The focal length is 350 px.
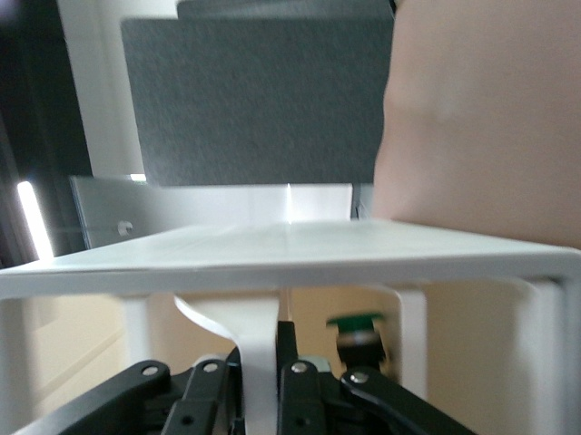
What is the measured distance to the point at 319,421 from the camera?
0.286 feet

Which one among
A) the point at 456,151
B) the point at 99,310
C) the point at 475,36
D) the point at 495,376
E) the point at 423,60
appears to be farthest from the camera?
the point at 423,60

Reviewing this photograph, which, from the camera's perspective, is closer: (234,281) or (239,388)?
(239,388)

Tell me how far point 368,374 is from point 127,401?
0.07 meters

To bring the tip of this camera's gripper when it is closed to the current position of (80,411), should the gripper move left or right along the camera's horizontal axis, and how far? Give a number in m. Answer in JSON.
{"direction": "left", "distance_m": 0.048}

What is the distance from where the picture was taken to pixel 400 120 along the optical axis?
1.508 ft

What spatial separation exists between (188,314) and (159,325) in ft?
0.10

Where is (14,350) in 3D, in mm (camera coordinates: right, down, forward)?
(-132, 61, 165)

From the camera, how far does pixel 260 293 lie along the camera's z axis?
6.48 inches

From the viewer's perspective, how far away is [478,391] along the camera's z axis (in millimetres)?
236

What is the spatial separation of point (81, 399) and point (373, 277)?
0.382ft

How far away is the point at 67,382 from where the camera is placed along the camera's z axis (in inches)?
8.03

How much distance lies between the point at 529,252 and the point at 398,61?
38.3 centimetres

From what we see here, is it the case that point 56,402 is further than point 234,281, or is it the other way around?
point 56,402

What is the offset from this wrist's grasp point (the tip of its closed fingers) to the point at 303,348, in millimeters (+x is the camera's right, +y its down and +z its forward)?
(17, 22, 67)

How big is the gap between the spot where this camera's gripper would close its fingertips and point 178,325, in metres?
0.06

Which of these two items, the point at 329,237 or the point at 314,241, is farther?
the point at 329,237

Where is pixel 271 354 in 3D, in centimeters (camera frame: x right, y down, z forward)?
(-0.7, 4.7, 12.2)

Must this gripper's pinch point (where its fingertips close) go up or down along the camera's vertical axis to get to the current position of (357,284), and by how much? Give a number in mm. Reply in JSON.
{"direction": "up", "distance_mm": 34}

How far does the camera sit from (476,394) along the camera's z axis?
0.24 metres

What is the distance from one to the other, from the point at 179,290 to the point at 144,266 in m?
0.02

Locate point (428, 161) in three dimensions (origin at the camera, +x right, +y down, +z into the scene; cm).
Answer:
(14.5, -6.4, 37.4)

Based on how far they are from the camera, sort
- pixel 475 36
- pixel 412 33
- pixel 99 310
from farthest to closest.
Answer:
1. pixel 412 33
2. pixel 475 36
3. pixel 99 310

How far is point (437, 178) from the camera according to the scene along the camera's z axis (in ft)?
1.16

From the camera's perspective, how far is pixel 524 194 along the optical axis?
0.22m

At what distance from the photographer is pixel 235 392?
107 millimetres

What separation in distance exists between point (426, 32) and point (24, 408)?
17.82 inches
